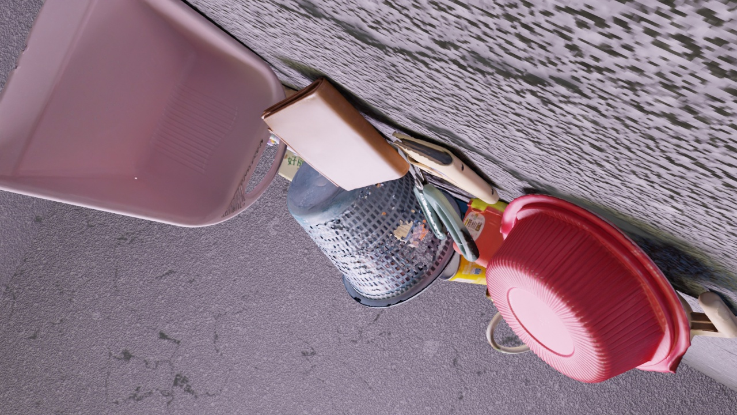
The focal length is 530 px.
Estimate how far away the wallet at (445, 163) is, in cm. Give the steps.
Edges: (393, 141), (498, 195)
Real size ≈ 12.2 cm
Apparent size = √((498 - 393)² + (195 - 141)²) = 118 px
Depth = focal length · real size / apparent size = 530 · 12.2 / 118 = 54.8 cm
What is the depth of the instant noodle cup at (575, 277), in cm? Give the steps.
Edges: (501, 220), (676, 370)
Real size ≈ 20.3 cm
Apparent size = √((676 - 501)² + (370 - 220)²) = 230 px
Depth = focal length · real size / apparent size = 530 · 20.3 / 230 = 46.8 cm
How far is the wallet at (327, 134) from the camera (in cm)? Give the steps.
Edges: (293, 94), (382, 183)
Real size ≈ 13.1 cm
Apparent size = √((382 - 293)² + (183 - 94)²) = 126 px
Depth = focal length · real size / apparent size = 530 · 13.1 / 126 = 55.1 cm
